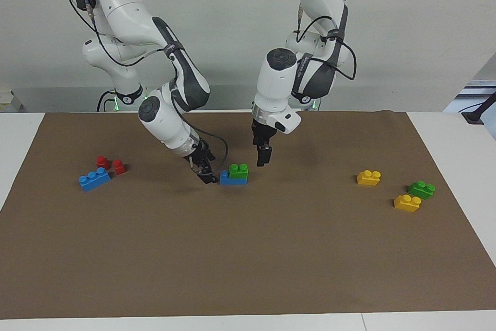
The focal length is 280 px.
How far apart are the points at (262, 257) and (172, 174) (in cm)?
43.4
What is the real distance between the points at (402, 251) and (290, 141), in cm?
53.5
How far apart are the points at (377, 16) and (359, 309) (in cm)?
153.4
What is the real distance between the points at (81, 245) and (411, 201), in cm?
108.8
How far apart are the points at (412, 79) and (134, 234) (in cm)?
205.2
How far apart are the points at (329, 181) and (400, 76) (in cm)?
136.2
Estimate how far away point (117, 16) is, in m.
0.726
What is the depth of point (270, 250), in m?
0.896
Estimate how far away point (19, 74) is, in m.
1.763
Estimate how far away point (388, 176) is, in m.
1.061
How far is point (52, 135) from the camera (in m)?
1.145
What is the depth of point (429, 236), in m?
0.930
